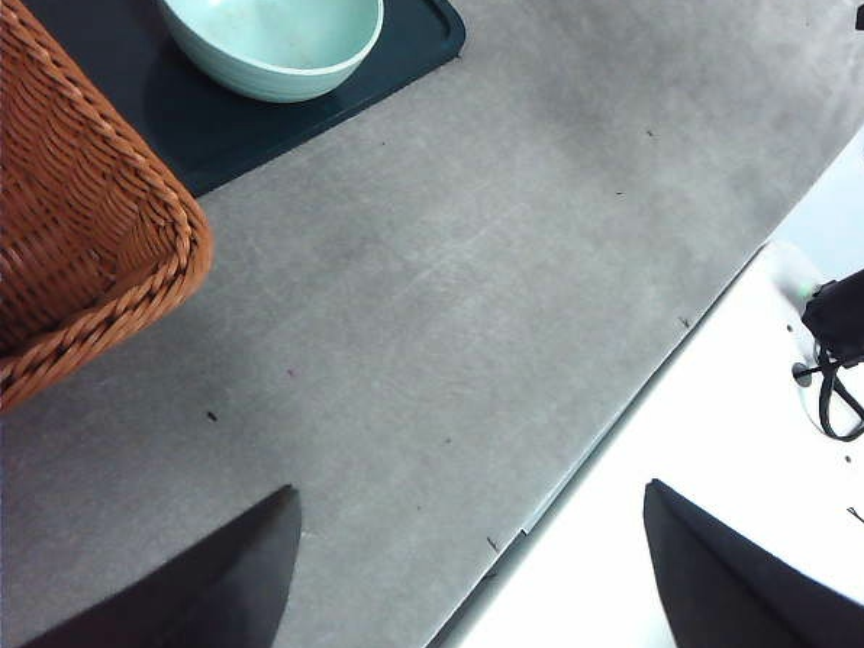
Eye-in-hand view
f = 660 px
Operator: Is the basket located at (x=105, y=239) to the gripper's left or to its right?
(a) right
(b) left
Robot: (b)
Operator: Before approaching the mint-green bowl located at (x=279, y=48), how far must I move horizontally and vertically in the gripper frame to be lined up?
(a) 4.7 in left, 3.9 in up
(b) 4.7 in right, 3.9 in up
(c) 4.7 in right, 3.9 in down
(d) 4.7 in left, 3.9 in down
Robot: (a)
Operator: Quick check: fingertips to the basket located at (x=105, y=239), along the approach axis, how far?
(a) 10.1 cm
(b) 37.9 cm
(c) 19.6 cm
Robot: (c)
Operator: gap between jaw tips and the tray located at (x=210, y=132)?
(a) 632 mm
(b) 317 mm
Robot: (b)
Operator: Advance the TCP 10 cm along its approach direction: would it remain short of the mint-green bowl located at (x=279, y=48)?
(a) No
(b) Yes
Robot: (b)
